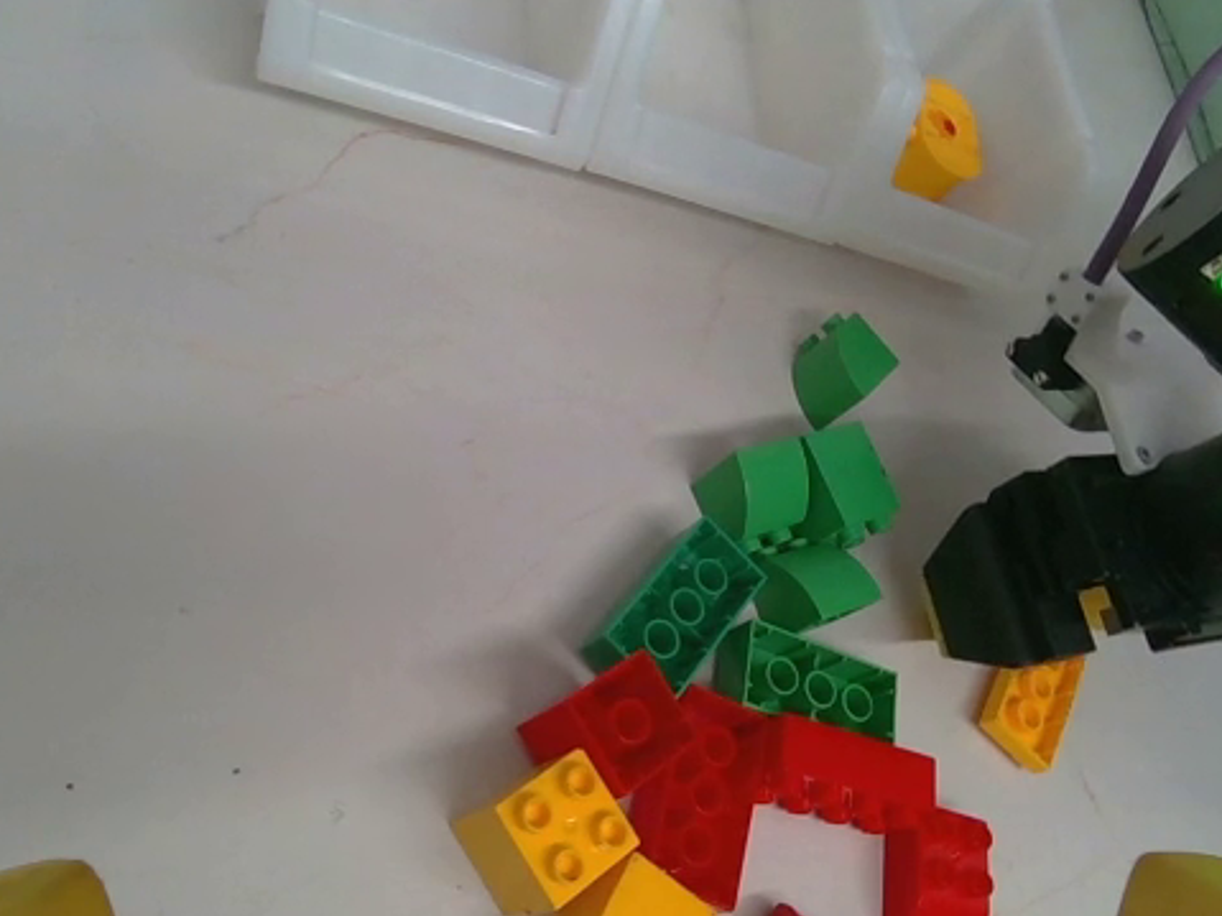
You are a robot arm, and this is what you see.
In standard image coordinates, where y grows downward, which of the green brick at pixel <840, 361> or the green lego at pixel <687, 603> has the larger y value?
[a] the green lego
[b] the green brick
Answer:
[a]
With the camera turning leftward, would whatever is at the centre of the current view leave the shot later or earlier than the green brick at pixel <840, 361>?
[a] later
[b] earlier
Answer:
[a]
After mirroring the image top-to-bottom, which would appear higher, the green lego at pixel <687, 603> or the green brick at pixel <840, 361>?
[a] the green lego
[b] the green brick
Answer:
[a]
